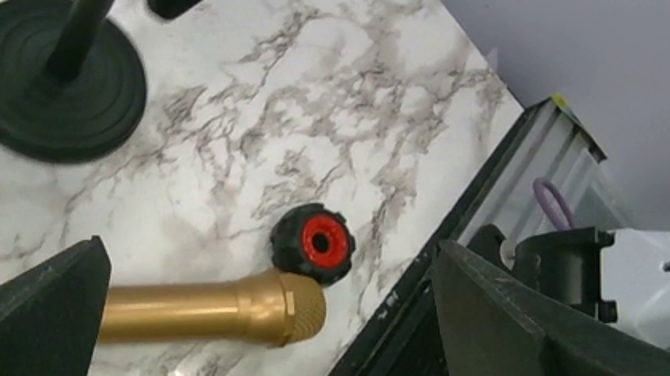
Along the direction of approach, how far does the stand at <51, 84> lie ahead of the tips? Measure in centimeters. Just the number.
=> 20.4
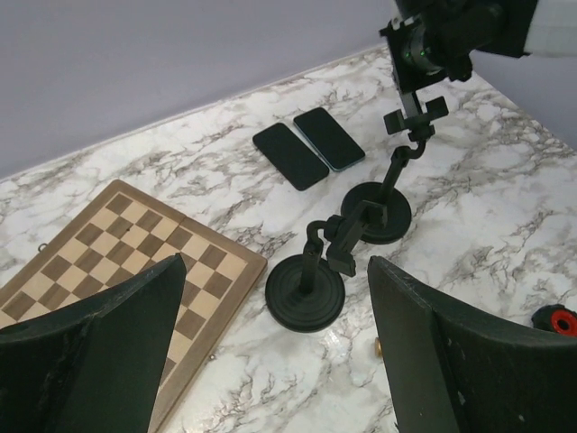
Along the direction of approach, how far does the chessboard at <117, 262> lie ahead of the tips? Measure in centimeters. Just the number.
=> 18.9
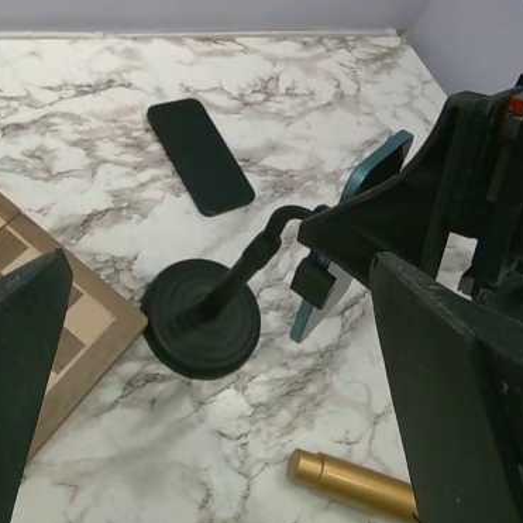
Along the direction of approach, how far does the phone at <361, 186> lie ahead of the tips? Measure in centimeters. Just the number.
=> 10.6
